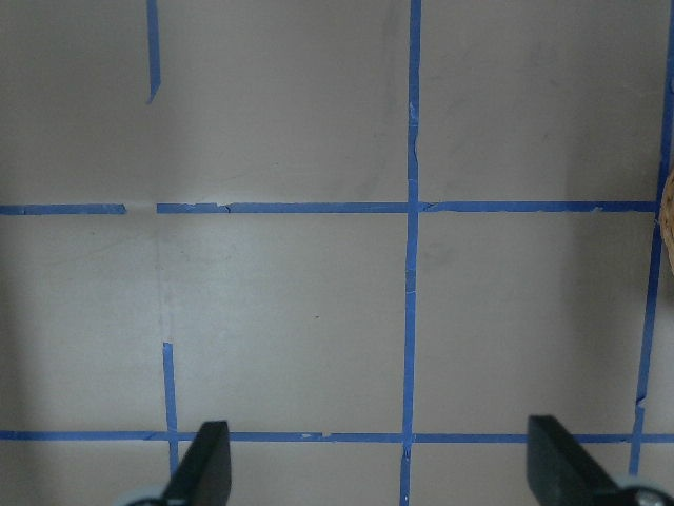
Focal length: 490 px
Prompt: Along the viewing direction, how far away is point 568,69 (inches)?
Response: Roughly 17.7 in

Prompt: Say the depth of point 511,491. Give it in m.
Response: Roughly 0.515 m

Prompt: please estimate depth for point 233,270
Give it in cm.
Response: Roughly 48.4 cm

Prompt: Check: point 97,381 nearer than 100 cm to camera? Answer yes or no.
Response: Yes

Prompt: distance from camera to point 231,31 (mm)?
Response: Roughly 449 mm

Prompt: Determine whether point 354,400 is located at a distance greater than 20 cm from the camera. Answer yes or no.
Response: Yes

